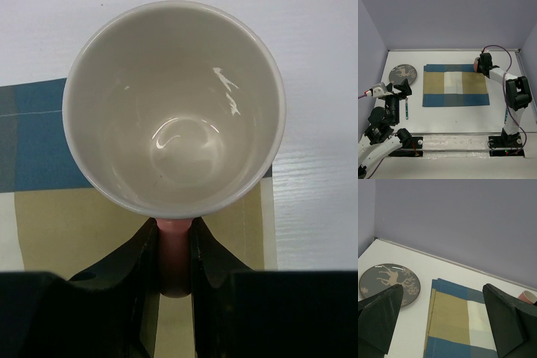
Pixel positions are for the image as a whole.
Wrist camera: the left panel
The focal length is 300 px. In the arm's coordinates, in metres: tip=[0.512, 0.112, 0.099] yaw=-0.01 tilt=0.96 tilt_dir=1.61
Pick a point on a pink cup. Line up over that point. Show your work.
Pink cup: pixel (174, 112)
Spot straight below the gripper: (176, 219)
Gap right in the image ≈ -0.002 m
Gap up in the image ≈ 0.057 m
Image right, in the arm's axes = (cos(yaw), sin(yaw)) = (cos(-0.01), sin(-0.01)) = (1.000, -0.010)
Image up, in the arm's axes = (-sin(yaw), cos(yaw)) = (0.010, 1.000)
Move = gap right * image right + gap up * image up = -0.002 * (1.000, -0.010) + 0.057 * (0.010, 1.000) = (-0.001, 0.057) m
Target = tip + move = (0.512, 0.112) + (-0.001, 0.057) = (0.511, 0.169) m
Length of the move = sqrt((-0.001)^2 + 0.057^2) = 0.057 m
Already lined up (within 0.02 m)? 0.057 >= 0.02, so no
